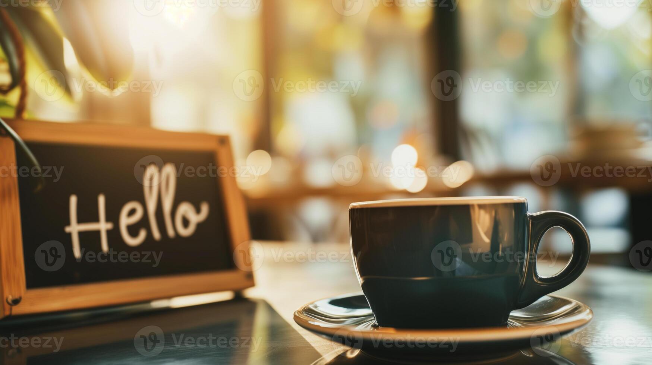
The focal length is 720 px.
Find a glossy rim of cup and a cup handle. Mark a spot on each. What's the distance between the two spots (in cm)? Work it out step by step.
Glossy rim of cup: pixel (438, 201), depth ≈ 35.2 cm
Cup handle: pixel (570, 269), depth ≈ 36.9 cm
Offset in the image plane ≈ 7.8 cm
Depth offset = 36.9 − 35.2 = 1.7 cm
Straight-line distance = √(offset in the image plane² + depth offset²) = √(7.8² + 1.7²) = 8.0 cm
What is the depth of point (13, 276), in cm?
42.2
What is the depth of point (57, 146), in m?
0.469
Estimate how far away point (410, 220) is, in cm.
35.4
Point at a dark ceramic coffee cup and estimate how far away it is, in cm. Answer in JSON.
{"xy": [456, 259], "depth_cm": 35.1}
